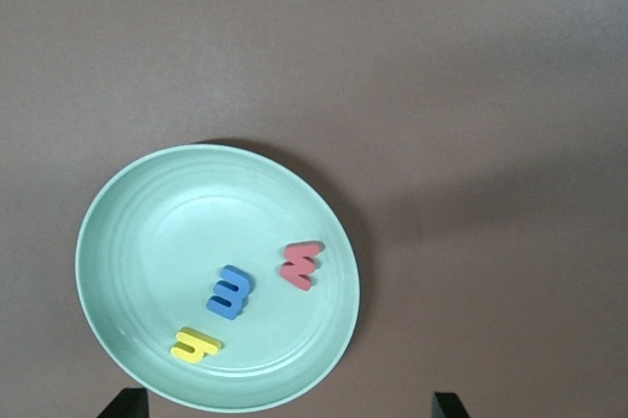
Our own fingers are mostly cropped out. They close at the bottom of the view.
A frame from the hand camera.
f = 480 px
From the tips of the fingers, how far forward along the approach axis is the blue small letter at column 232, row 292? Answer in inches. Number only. 7.2
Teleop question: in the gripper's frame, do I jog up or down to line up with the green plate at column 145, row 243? up
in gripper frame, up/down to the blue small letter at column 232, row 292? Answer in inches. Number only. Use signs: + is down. -0.2
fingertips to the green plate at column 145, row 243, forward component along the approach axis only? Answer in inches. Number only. 7.4
